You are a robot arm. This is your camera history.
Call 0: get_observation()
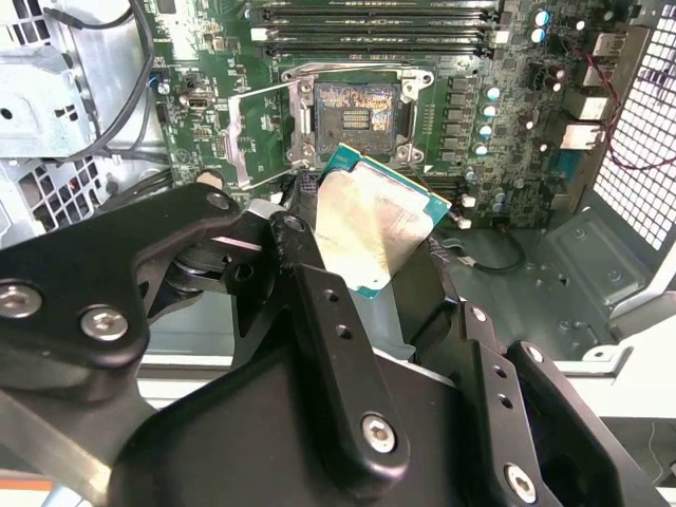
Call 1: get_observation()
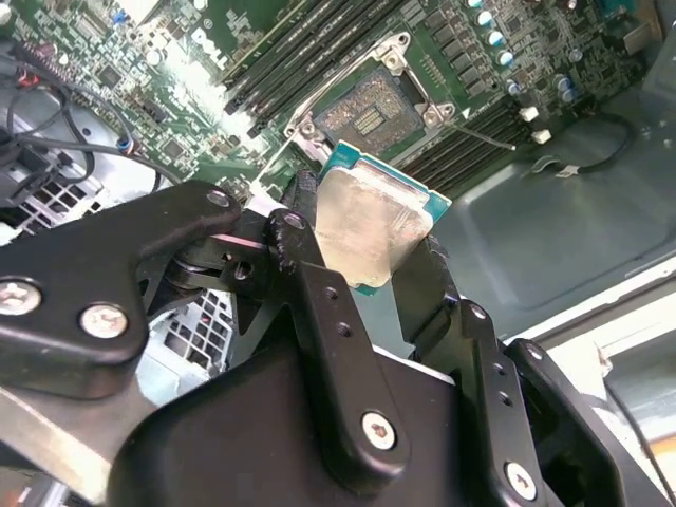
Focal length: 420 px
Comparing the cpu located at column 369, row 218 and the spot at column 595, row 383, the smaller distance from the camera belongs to the cpu located at column 369, row 218.
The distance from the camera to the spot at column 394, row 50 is 26 centimeters.
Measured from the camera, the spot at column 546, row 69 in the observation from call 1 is 27 centimeters away.
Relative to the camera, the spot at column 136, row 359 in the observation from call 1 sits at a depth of 6 centimeters.
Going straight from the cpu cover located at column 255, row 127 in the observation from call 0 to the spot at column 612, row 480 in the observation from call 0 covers 29 centimeters.
